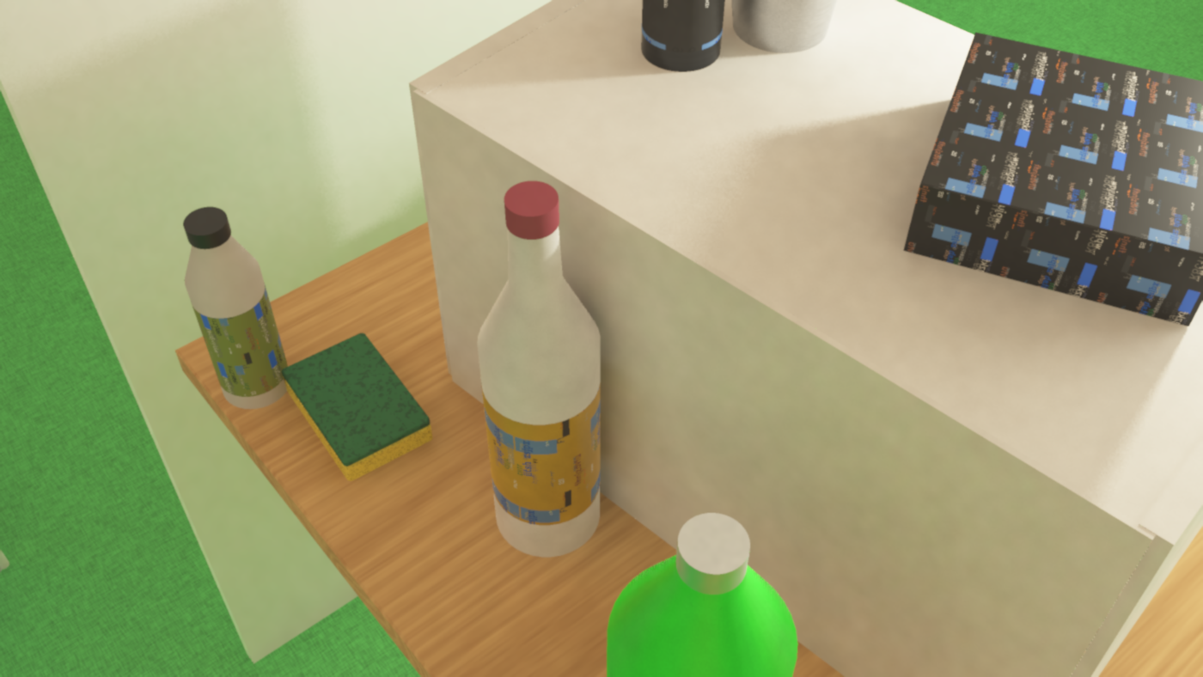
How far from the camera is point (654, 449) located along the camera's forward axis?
0.807m

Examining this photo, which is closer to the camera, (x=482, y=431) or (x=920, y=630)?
(x=920, y=630)

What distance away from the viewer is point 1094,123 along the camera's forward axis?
666 millimetres

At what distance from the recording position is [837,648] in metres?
0.785

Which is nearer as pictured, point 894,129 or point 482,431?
point 894,129

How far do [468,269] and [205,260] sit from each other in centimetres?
18.5

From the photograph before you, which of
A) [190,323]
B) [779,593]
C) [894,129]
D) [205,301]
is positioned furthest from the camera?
[190,323]

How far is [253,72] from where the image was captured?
3.706 feet

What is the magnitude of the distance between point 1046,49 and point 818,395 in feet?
0.839

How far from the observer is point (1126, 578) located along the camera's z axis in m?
0.565

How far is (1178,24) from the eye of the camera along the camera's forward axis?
2.785 meters

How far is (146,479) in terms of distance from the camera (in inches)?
75.19

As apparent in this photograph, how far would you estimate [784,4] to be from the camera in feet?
2.506

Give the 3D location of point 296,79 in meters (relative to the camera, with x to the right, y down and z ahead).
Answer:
(-0.293, -0.249, 1.166)

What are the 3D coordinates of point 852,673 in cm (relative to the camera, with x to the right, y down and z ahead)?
(16.3, 21.8, 78.9)

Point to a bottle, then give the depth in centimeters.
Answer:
(233, 312), 87.4 centimeters

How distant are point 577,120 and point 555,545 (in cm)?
29.9

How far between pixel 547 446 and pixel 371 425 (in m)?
0.198
